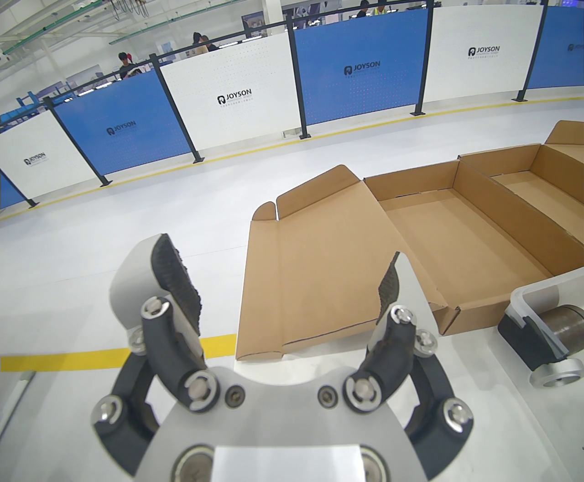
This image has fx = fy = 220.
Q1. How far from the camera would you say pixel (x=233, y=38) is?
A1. Around 2341 millimetres.

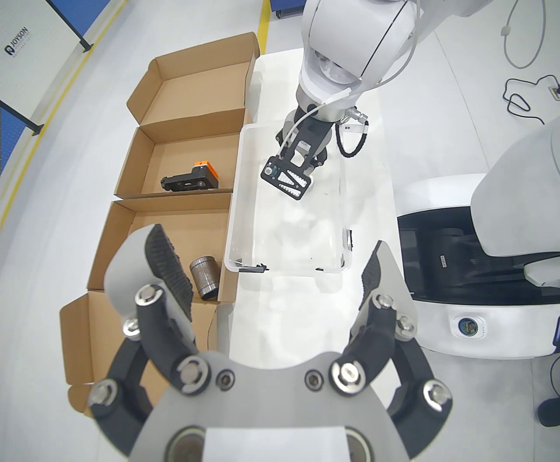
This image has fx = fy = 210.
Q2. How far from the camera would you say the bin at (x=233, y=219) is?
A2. Around 364 millimetres.

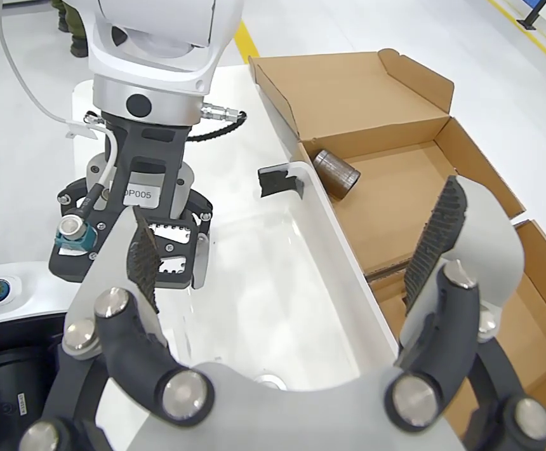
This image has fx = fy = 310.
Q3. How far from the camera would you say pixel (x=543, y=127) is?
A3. Around 1589 millimetres.

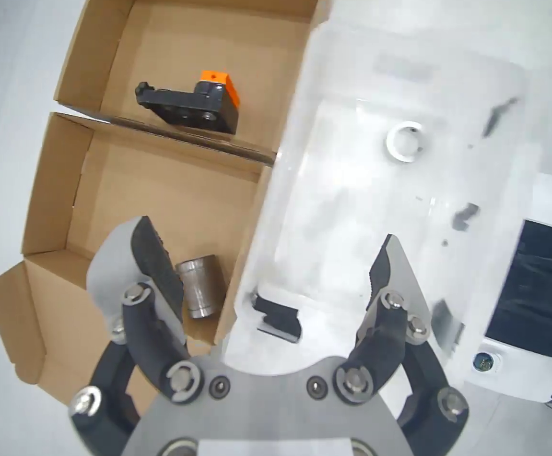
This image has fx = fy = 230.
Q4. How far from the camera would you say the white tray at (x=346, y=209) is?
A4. Around 295 millimetres.

